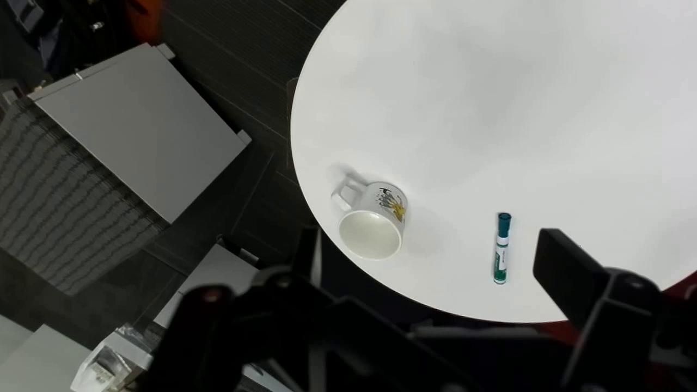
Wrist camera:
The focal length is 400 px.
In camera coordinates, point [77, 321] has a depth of 2.94 m.
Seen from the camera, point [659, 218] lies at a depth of 0.52 m.
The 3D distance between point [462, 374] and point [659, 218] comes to 0.58 m.
